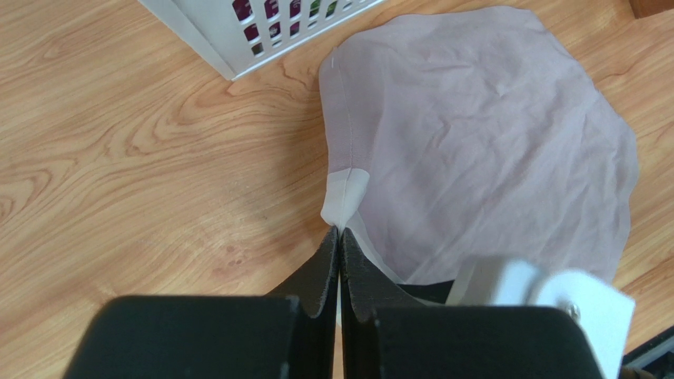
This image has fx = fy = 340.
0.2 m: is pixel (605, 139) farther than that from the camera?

yes

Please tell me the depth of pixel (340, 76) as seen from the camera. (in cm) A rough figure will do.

22 cm

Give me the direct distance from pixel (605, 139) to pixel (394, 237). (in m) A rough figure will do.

0.19 m

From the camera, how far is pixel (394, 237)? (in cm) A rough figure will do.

26 cm

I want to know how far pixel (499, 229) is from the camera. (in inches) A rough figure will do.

11 in

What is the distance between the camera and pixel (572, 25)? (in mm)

257 mm

